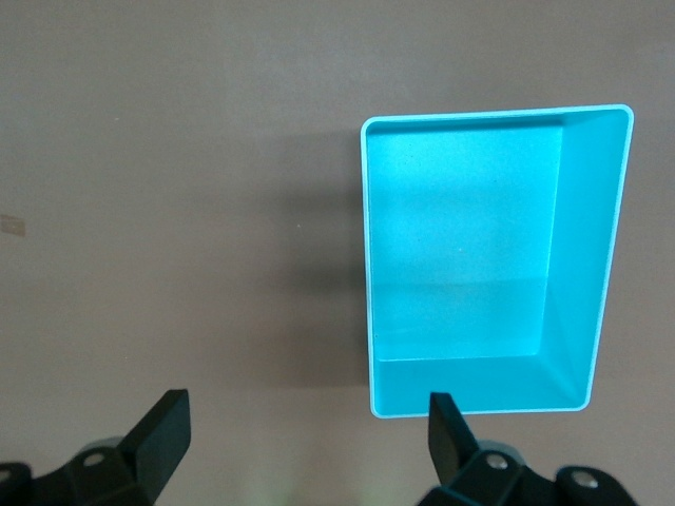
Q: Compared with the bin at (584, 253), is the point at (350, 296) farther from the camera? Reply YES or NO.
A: YES
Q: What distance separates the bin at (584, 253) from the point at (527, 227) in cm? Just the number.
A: 7
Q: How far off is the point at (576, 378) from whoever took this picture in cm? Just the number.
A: 46
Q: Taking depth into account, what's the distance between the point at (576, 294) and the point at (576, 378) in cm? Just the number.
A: 10
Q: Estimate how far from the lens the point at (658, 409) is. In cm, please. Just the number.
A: 56
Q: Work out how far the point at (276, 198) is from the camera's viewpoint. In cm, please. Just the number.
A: 48
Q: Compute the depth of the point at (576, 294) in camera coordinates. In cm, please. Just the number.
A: 45
